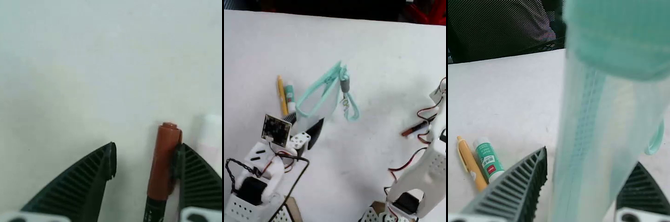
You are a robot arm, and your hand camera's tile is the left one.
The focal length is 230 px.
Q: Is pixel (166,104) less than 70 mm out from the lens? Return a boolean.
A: False
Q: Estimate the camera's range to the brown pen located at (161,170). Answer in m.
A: It's 0.126 m away.
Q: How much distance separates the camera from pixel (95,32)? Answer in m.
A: About 0.150 m.
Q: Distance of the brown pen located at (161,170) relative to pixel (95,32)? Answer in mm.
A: About 95 mm apart.
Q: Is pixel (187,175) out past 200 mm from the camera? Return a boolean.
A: False
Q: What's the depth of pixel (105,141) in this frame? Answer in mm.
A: It's roughly 154 mm from the lens.
